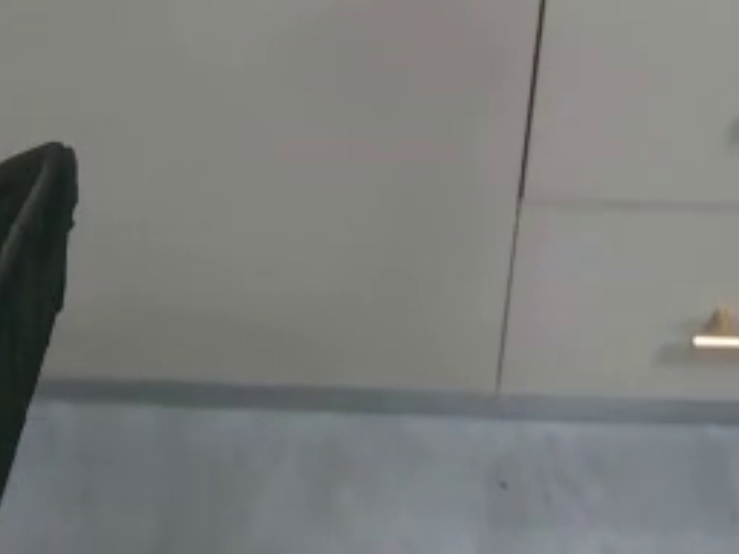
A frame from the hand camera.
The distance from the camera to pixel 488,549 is 74 cm.
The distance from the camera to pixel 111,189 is 58 cm.
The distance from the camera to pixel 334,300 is 64 cm.
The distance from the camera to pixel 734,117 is 51 cm.
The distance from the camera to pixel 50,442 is 79 cm.
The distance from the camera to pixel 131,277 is 64 cm.
